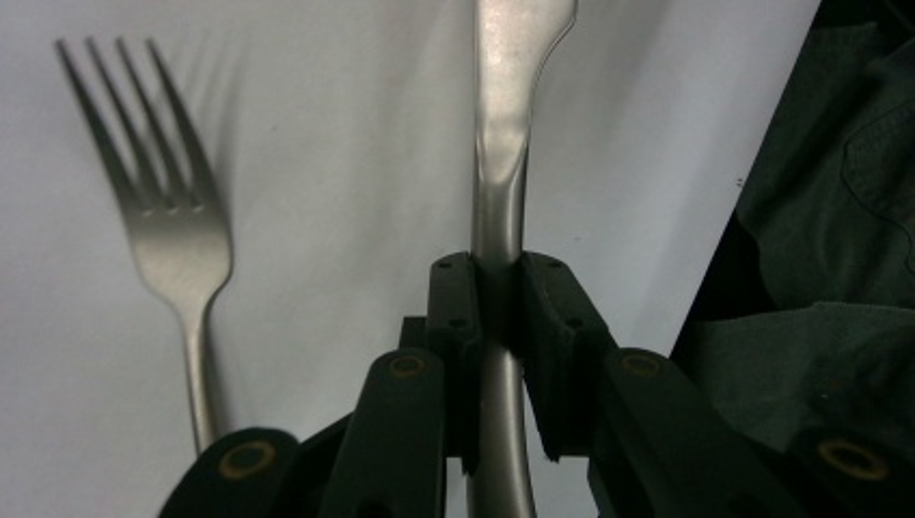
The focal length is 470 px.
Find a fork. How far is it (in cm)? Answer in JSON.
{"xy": [173, 214], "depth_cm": 12.0}
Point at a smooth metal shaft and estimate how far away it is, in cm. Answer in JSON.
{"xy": [523, 26], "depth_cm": 8.1}
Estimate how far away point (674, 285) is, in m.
0.157
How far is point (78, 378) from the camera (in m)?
0.119
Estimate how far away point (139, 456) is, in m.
0.124
